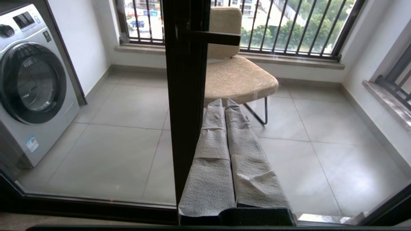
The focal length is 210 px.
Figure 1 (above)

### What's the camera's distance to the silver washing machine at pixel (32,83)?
122 cm

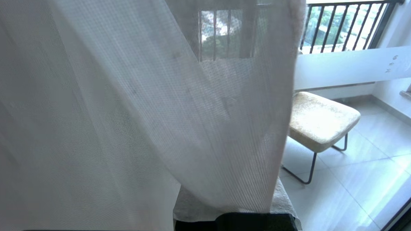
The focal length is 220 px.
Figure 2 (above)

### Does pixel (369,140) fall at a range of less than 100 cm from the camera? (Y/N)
N

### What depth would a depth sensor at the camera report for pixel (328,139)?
151 cm

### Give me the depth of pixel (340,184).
169 cm

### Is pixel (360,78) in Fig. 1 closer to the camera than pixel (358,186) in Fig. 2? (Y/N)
N

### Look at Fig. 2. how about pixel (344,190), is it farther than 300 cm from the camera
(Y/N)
N

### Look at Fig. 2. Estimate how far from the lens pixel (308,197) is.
160 cm

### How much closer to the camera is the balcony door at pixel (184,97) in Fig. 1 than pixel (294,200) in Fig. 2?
104 cm

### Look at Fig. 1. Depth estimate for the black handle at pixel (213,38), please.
39 cm

